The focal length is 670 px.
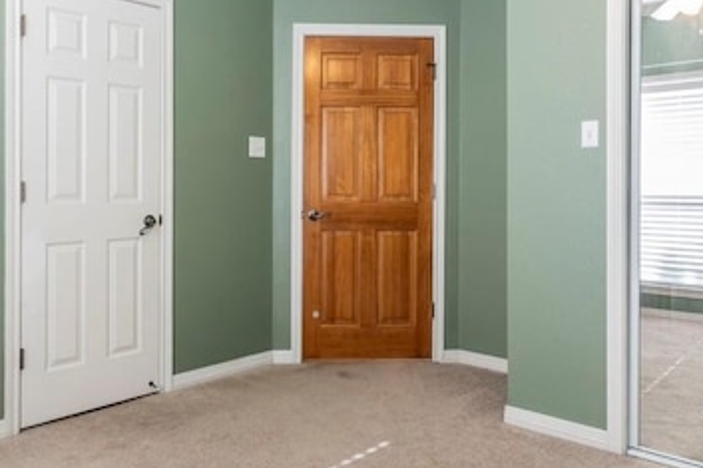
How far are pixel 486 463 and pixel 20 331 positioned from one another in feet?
6.86

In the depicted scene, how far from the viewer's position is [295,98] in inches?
164

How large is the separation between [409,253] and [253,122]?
1.29 metres

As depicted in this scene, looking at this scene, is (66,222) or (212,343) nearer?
(66,222)

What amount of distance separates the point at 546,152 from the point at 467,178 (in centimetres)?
123

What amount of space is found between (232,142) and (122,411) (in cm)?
162

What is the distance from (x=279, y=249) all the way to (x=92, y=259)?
1.30 metres

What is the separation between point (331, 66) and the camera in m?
4.18

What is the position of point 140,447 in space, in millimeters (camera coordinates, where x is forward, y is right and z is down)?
(2843, -896, 894)

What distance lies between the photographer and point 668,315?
2.82 m

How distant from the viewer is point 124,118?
3.32 meters

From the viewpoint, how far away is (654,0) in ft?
9.10

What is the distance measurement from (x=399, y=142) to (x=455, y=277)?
0.93 metres

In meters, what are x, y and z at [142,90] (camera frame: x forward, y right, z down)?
(3.40, -1.10, -0.76)

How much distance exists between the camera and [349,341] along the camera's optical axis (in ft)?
14.1

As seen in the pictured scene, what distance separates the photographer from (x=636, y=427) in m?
2.90

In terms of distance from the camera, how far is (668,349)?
2831 millimetres

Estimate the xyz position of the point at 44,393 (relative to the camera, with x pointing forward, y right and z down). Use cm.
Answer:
(308, -143, 73)

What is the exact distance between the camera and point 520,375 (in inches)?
126

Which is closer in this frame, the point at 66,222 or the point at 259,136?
the point at 66,222
